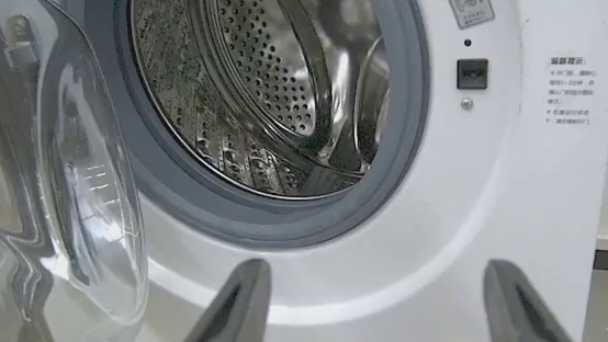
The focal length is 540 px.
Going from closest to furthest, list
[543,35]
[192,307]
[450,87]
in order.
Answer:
[543,35] < [450,87] < [192,307]

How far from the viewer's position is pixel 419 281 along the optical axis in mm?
464

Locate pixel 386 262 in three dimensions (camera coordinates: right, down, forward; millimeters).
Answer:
(76, 83, 484)

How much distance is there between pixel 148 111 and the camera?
599 millimetres

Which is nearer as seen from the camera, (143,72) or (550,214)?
(550,214)

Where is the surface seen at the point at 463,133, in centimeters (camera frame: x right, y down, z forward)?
(12.3, -3.0, 41.2)

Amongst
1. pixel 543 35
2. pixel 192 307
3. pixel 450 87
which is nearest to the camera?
pixel 543 35

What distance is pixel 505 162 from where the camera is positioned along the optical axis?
39.5 cm

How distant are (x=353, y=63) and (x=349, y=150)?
137mm

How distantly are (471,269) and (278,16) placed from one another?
0.531 meters

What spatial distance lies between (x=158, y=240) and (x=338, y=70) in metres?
0.390

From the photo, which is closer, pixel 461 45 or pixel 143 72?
pixel 461 45

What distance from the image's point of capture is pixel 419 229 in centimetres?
45.8

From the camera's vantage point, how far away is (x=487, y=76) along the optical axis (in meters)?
0.388

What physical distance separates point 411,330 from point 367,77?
0.434 m

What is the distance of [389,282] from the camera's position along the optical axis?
1.605ft

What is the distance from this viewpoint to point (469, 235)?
42.8 centimetres

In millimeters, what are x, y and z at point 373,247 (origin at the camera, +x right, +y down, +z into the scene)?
(64, 69, 484)

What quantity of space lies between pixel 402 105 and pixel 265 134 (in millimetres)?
497

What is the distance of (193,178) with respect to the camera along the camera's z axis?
604 mm

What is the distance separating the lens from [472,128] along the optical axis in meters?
0.408

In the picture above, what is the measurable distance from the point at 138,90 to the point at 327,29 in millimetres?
322
